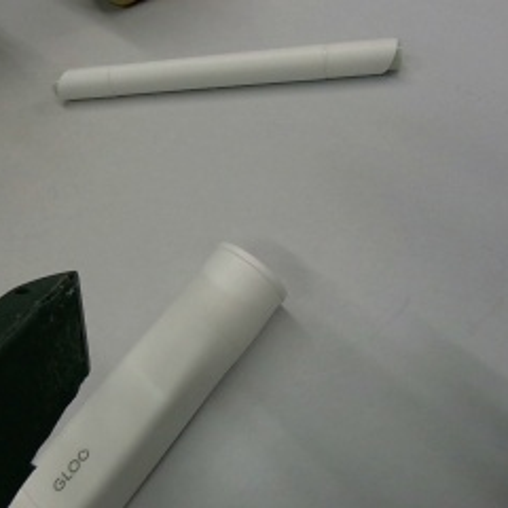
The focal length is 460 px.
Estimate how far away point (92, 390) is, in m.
0.135
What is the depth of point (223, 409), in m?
0.126
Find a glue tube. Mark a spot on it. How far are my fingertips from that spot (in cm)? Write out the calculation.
Where the fingertips would meet: pixel (302, 280), depth ≈ 11.2 cm
Glue tube: pixel (159, 386), depth ≈ 11.2 cm
Forward = object depth − fingertip depth = 11.2 − 11.2 = 0.0 cm
Right of the fingertips ≈ -3.5 cm
Down from the fingertips ≈ 2.6 cm
Straight-line distance = √(forward² + right² + down²) = √(0.0² + (-3.5)² + 2.6²) = 4.4 cm
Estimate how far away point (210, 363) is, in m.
0.117
